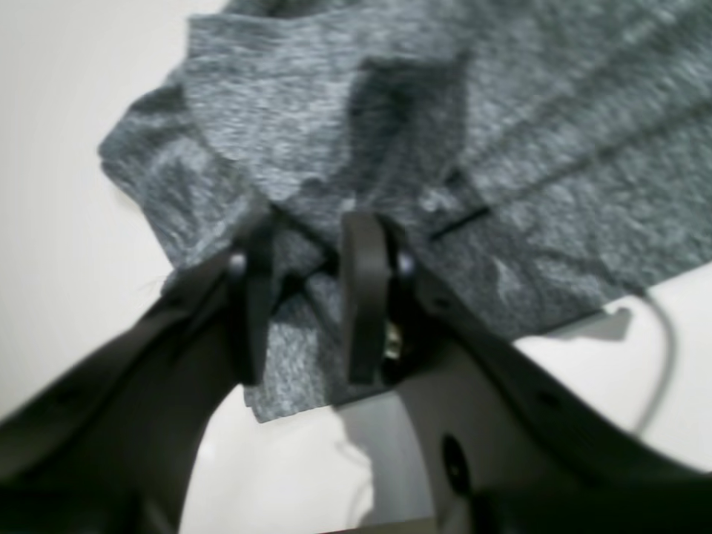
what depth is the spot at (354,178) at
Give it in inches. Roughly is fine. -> 6 inches
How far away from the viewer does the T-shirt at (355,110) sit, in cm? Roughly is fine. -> 15 centimeters
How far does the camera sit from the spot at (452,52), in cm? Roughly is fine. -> 14 centimeters
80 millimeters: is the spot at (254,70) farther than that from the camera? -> Yes
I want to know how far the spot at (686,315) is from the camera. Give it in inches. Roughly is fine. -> 5 inches
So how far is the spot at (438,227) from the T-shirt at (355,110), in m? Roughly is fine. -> 0.05 meters
